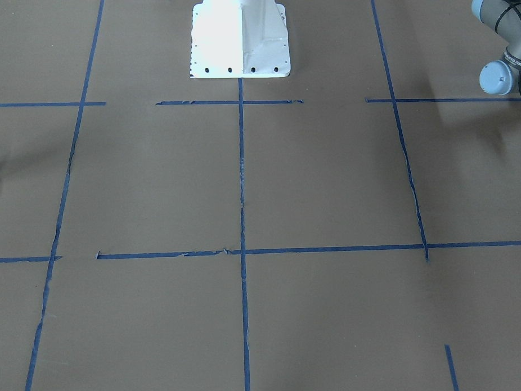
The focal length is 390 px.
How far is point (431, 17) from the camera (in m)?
1.15
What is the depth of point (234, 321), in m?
0.78
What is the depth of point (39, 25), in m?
1.07
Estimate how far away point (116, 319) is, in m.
0.77
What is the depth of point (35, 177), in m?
0.89
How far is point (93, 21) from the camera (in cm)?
108.1
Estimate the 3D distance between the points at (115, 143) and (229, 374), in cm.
58.3
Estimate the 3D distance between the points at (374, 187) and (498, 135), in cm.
37.4
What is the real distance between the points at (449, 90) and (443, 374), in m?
0.72
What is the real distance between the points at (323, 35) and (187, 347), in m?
0.89
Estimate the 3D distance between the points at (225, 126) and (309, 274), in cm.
41.7
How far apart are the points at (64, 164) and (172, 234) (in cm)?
31.3
